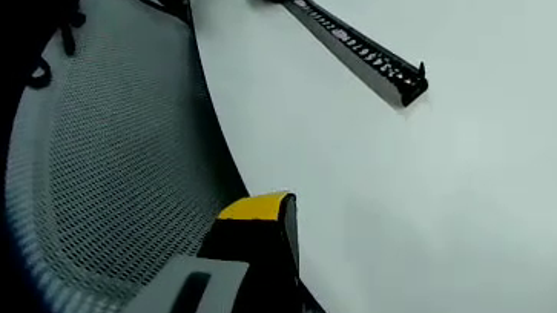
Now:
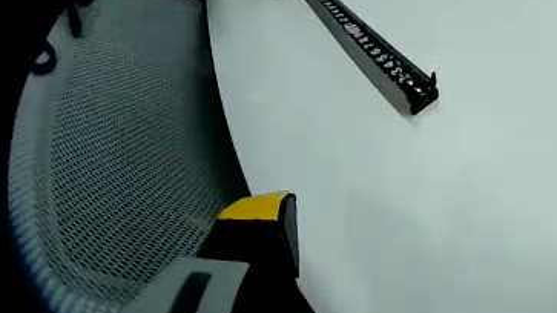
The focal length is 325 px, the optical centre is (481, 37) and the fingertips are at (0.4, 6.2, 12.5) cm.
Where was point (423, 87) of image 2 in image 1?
[413, 79]
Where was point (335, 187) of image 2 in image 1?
[333, 192]
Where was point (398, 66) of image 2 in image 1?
[387, 63]
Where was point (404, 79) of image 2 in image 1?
[393, 73]
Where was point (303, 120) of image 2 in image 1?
[297, 122]
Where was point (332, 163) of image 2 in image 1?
[328, 160]
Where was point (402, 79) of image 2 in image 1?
[392, 73]
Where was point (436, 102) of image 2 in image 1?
[426, 93]
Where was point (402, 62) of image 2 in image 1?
[391, 58]
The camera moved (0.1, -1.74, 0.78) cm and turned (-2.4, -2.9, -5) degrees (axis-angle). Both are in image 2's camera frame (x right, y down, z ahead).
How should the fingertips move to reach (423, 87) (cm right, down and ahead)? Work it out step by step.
In image 1: (413, 79)
Lens distortion: small
With the camera's turn undone = (413, 79) rotated by (2.4, 2.9, 5) degrees = (427, 60)
Disparity in y = 60 - 87 = -27 px
Pixels from centre = 60 - 37 = 23 px
Depth = (focal length * move down - pixels from centre * move ahead) / disparity = (325 * (-1.74) - 23 * 0.78) / (-27) = (-565.5 - 17.94) / (-27) = -583.44 / (-27) = 21.6 cm
Right of the camera = (x - centre x) * depth / focal length = (423 - 481) * 21.6 / 325 = -3.9 cm
Down from the camera = (y - centre y) * depth / focal length = (87 - 37) * 21.6 / 325 = 3.3 cm
From the fingertips = (right, down, depth) - fingertips = (-3.9, 3.3, 21.6) - (0.4, 6.2, 12.5) = (-4.3, -2.9, 9.1) cm
If I closed now, would that point be between the fingertips? no
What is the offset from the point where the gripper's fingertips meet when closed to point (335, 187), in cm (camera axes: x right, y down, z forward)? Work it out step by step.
In image 1: (333, 192)
Lens distortion: too large to triangulate
Depth: about 16.5 cm
Right of the camera: about -8.7 cm
Down from the camera: about 8.9 cm
From the fingertips = (right, down, depth) - fingertips = (-8.7, 8.9, 16.5) - (0.4, 6.2, 12.5) = (-9.1, 2.7, 4.0) cm
If I closed now, would that point be between the fingertips? no
